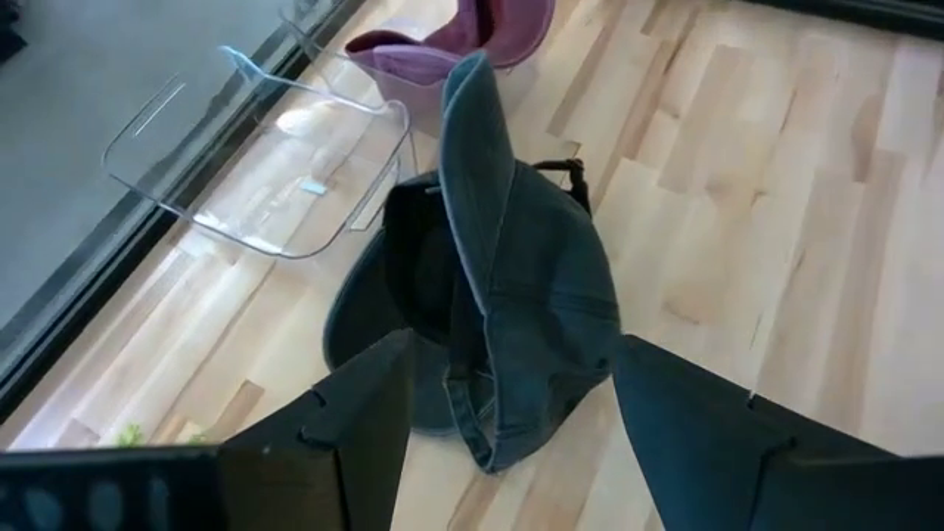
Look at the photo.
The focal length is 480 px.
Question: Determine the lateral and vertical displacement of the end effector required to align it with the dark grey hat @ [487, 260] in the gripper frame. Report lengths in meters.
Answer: 0.004 to the left / 0.038 down

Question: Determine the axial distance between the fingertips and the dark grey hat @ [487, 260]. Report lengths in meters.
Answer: 0.178

